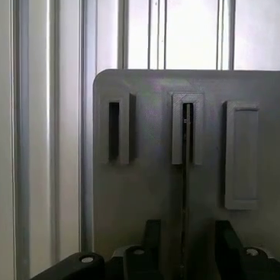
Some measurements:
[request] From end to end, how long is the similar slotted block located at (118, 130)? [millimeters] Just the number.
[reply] 33
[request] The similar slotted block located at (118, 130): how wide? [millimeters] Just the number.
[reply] 17
